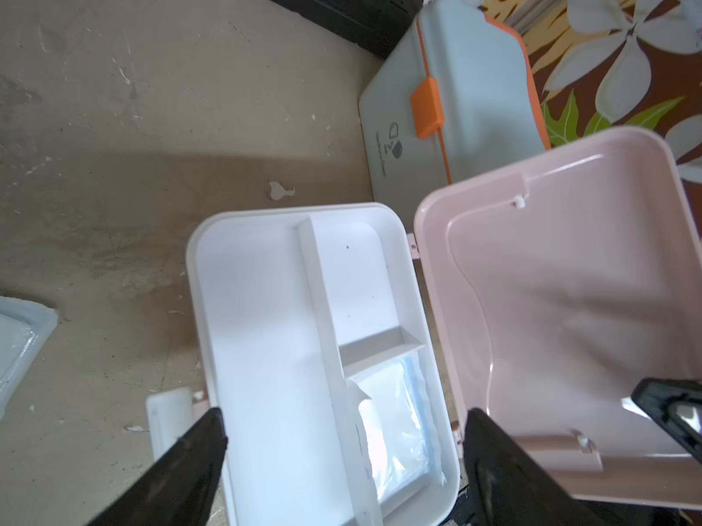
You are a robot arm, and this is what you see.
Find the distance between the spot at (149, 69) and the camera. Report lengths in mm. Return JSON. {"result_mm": 285}
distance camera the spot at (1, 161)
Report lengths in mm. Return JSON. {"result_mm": 220}
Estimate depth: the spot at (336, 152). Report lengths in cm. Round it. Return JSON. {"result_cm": 38}
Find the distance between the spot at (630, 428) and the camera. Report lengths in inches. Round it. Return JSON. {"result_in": 8}
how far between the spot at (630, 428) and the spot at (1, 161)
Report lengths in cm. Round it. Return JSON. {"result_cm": 49}
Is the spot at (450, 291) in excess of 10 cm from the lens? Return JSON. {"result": true}
